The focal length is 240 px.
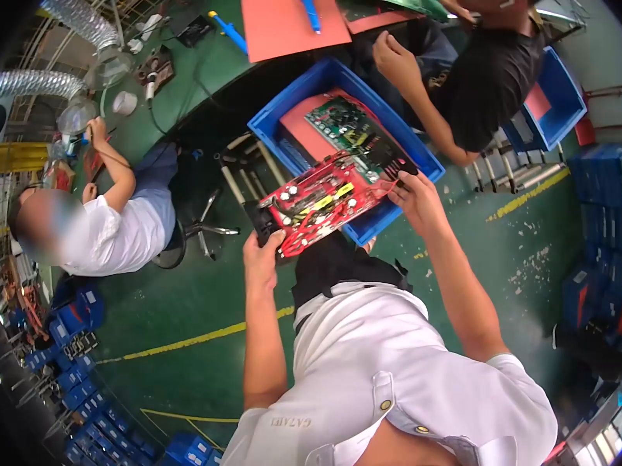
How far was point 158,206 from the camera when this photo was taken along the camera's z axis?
33.75 inches

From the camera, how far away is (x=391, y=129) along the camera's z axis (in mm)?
708

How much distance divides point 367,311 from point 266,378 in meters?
0.222

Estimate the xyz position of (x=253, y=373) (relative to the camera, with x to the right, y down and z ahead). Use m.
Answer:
(-0.109, 0.256, 0.372)

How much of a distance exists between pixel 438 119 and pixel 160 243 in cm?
104.2

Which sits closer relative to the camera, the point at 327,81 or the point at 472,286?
the point at 472,286

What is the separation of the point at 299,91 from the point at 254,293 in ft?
2.201

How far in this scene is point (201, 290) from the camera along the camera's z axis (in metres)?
1.655

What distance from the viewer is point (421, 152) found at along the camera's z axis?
0.662 meters

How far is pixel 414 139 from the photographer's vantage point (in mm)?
642

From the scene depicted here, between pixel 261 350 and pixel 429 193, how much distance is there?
39.5 centimetres

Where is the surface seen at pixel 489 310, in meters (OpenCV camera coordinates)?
(0.309, 0.136, 0.314)

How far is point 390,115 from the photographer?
2.123ft

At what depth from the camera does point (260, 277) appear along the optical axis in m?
0.399

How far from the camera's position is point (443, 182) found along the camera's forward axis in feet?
4.078

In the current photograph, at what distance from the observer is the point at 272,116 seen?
28.97 inches

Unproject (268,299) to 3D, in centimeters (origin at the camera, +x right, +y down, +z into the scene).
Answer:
(-7.6, 11.8, 40.9)

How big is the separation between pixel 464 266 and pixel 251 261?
0.367 m

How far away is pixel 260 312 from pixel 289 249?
126mm
